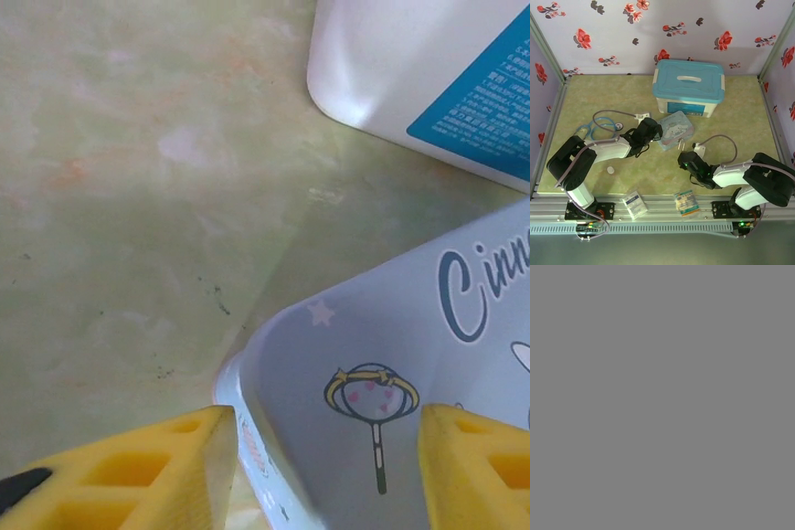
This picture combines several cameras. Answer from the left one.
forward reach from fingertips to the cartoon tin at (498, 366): 1.2 cm.
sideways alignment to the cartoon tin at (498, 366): 4.2 cm to the right.
